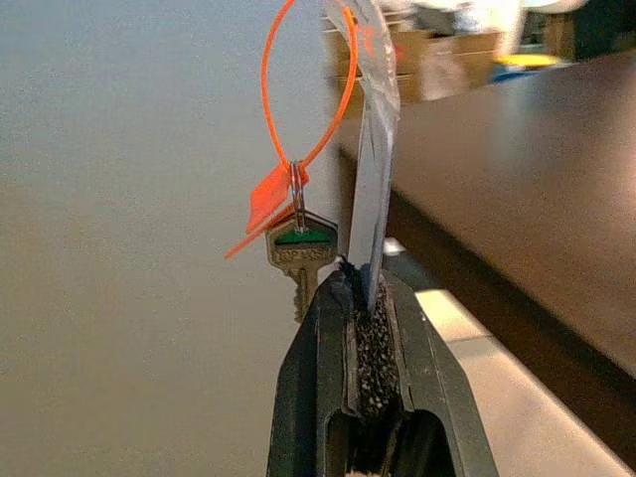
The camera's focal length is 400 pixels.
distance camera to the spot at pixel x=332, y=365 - 0.07 meters
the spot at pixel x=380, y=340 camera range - 0.08 meters
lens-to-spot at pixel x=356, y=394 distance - 0.07 meters
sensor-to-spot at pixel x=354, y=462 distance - 0.07 meters
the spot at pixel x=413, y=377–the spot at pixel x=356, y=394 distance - 0.01 meters
